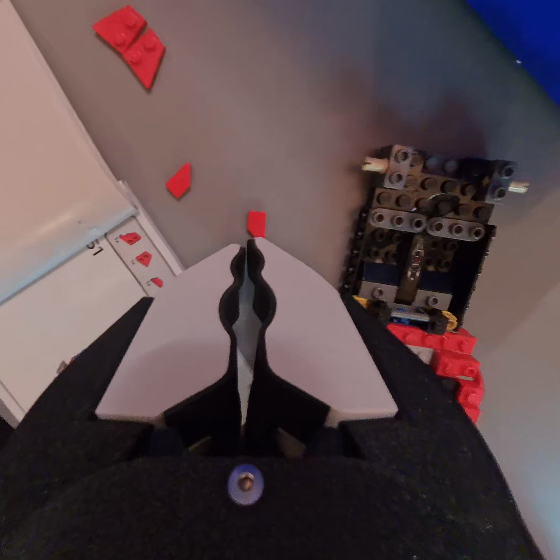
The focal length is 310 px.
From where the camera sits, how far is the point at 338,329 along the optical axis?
86 millimetres

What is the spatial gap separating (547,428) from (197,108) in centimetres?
23.2

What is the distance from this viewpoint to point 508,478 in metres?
0.185

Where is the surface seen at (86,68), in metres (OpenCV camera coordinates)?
(-0.082, -0.089, 0.121)

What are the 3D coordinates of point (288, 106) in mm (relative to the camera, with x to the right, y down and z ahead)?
(3, -73, 129)

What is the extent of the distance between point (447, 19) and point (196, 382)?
6.24 inches

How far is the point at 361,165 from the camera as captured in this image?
0.450 feet

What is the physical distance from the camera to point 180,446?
5.7 centimetres

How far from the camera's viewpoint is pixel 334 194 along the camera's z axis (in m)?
0.140

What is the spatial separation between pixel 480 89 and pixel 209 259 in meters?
0.128

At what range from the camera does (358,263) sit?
139 millimetres

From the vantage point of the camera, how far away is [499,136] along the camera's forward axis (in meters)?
0.136

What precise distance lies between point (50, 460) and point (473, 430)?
80 millimetres

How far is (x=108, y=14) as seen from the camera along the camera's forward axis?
116 mm

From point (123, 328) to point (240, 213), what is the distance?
78 mm

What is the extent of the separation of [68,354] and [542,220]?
233 millimetres

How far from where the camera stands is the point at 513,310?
0.158m

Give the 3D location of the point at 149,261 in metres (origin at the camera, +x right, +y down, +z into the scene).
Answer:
(-0.063, -0.009, 0.143)
